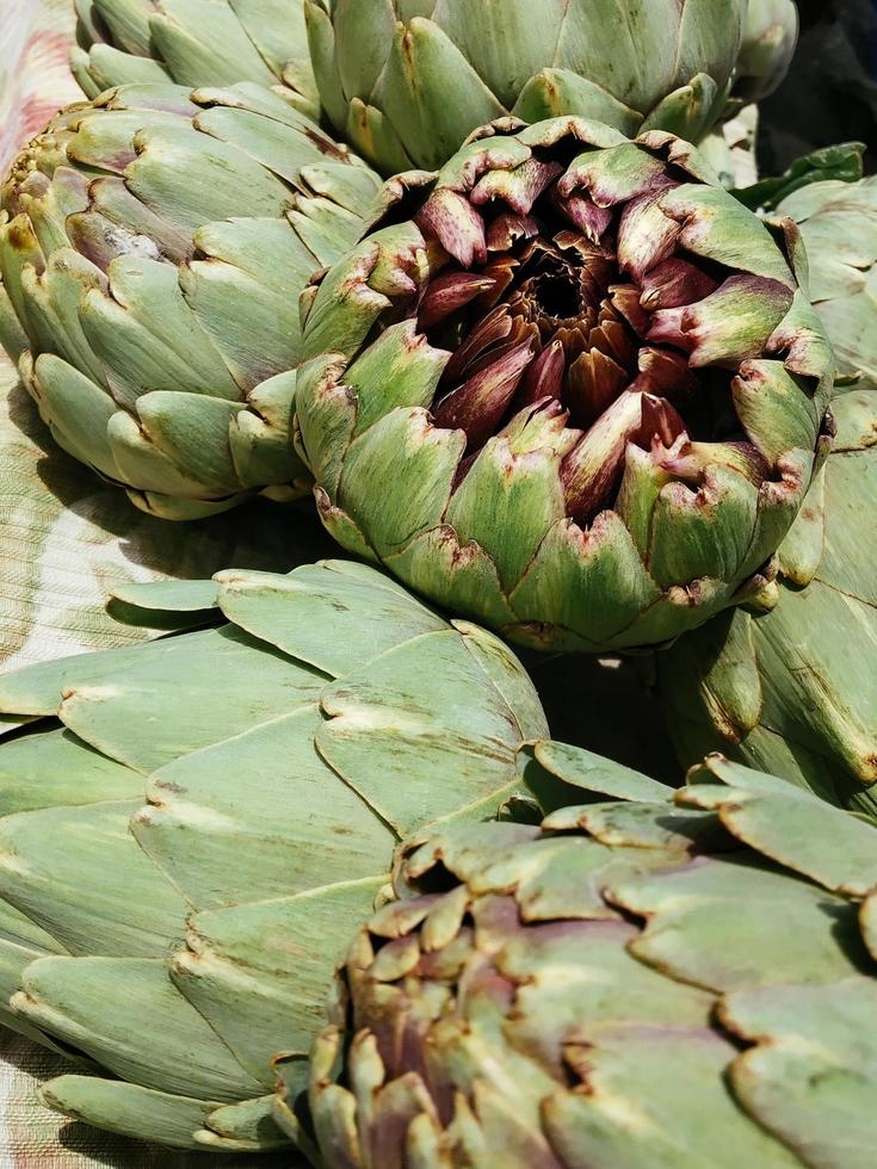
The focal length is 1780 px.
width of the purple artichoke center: 0.08 m
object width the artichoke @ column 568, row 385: 0.10 m
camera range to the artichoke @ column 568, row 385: 0.33 m
